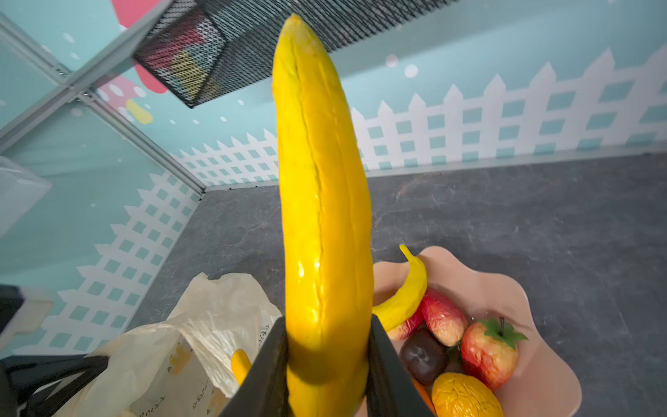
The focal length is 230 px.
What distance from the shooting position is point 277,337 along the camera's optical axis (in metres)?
0.071

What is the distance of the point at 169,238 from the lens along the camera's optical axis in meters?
0.817

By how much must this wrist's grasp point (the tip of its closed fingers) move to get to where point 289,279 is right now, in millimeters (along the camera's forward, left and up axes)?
(-24, 12, 29)

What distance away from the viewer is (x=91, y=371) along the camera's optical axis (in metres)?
0.270

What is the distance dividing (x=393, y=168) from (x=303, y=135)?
0.546 meters

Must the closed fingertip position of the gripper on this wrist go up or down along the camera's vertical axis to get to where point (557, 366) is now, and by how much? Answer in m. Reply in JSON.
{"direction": "down", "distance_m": 0.109}

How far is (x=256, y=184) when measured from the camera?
0.784m

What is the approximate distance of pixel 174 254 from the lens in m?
0.731

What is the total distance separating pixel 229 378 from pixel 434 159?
521 millimetres

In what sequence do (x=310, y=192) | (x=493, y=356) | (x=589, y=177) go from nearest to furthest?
(x=310, y=192) < (x=493, y=356) < (x=589, y=177)

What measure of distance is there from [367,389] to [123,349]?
36.6 cm

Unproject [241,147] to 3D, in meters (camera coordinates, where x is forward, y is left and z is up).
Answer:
(0.676, 0.251, 0.146)

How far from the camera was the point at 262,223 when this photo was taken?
642mm

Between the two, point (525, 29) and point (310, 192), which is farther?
point (525, 29)

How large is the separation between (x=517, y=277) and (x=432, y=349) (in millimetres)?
171

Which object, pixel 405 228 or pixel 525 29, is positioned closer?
pixel 525 29

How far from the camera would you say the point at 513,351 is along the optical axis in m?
0.262

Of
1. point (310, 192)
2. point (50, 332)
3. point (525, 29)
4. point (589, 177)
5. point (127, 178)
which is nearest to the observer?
point (310, 192)

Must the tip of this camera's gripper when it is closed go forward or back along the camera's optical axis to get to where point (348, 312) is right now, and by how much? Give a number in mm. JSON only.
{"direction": "back", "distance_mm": 28}

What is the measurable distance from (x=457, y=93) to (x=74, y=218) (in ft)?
3.094

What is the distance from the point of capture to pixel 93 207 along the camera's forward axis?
0.647 m

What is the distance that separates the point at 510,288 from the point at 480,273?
3.7cm

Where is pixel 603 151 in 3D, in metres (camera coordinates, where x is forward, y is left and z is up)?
(0.397, -0.470, 0.079)

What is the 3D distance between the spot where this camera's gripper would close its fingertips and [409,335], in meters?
0.283

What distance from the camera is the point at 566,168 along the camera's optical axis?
40.4 centimetres

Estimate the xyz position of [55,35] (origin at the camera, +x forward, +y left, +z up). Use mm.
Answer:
(525, 617, 349)

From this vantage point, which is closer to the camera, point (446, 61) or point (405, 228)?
point (446, 61)
